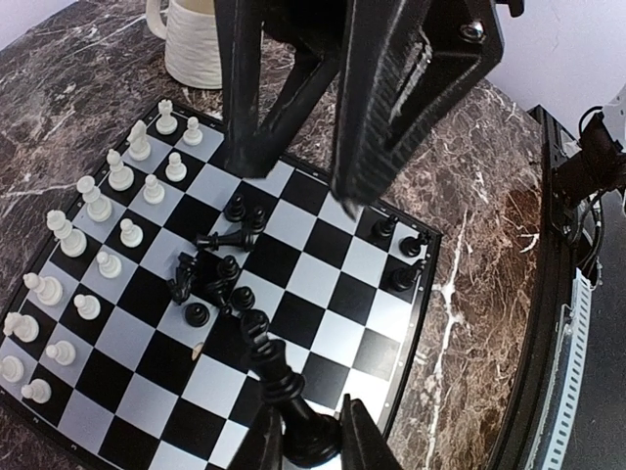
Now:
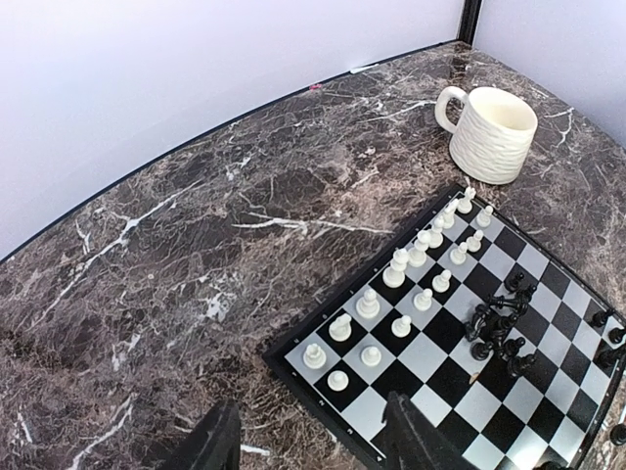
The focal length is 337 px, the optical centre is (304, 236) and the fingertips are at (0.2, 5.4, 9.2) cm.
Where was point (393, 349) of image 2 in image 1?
[88, 336]
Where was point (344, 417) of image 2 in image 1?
[63, 432]
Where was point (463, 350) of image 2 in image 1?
[174, 317]
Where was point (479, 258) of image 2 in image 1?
[186, 188]
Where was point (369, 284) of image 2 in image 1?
[50, 259]
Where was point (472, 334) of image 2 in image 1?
[181, 294]
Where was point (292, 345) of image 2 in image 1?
out of view
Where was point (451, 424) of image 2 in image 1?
[184, 417]
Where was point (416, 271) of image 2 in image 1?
[101, 227]
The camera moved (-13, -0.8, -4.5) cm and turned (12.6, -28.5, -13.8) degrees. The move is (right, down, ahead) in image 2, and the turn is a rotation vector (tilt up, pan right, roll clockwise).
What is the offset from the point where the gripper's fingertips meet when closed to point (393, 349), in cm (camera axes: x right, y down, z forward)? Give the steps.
Match in image 1: (88, 336)
Lens distortion: too large to triangulate
Depth ≈ 25.7 cm
Right of the camera ≈ 7.3 cm
Down from the camera ≈ 9.2 cm
From the fingertips = (right, down, depth) - fingertips = (7.3, 9.2, 25.7) - (0.2, 5.4, 9.2) = (7.1, 3.8, 16.5) cm
Between the fingers? no
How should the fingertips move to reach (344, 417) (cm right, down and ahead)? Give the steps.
Match in image 1: (63, 432)
Lens distortion: too large to triangulate
Depth ≈ 22.9 cm
Right of the camera ≈ 3.1 cm
Down from the camera ≈ 13.8 cm
From the fingertips = (right, down, depth) - fingertips = (3.1, 13.8, 22.9) - (0.2, 5.4, 9.2) = (2.9, 8.4, 13.7) cm
Between the fingers? no
